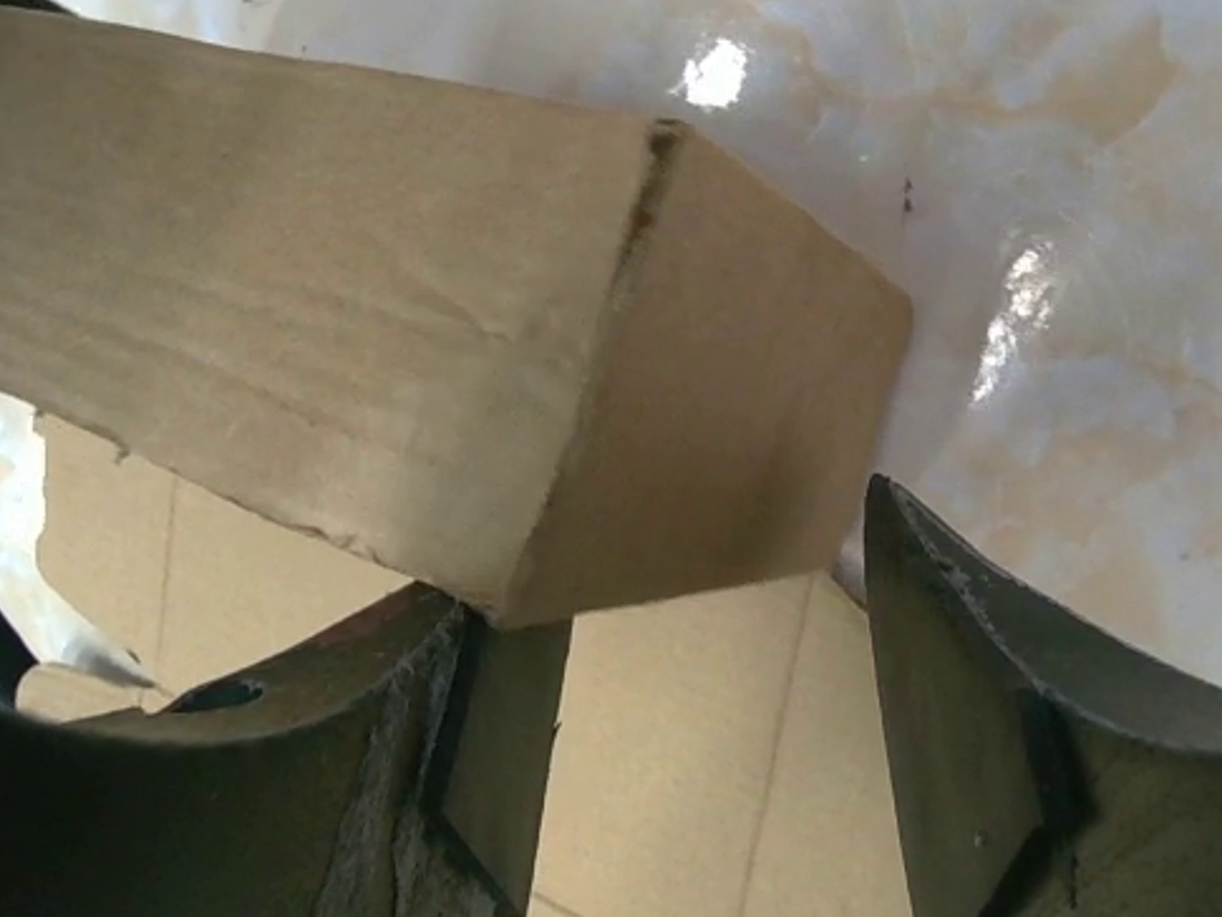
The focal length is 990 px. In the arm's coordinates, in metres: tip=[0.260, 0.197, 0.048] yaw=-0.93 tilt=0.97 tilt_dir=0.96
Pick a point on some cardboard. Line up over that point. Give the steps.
Cardboard: at (520, 351)
Going straight down, the gripper lands at: (802, 488)
Error right in the picture ≈ 0.006 m (measured parallel to the ground, though from here the point appears left of the landing spot)
Error up in the picture ≈ 0.021 m
Picture right, in the arm's axes = (cos(yaw), sin(yaw)) = (cos(-0.93), sin(-0.93)) = (0.598, -0.802)
Picture up, in the arm's axes = (-sin(yaw), cos(yaw)) = (0.802, 0.598)
Move = error right × picture right + error up × picture up = 0.006 × (0.598, -0.802) + 0.021 × (0.802, 0.598) = (0.020, 0.008) m
Goal = tip + move = (0.260, 0.197) + (0.020, 0.008) = (0.280, 0.205) m
Distance to move = √(0.020² + 0.008²) = 0.022 m
Lined up already (within 0.02 m)? 0.022 ≥ 0.02, so no
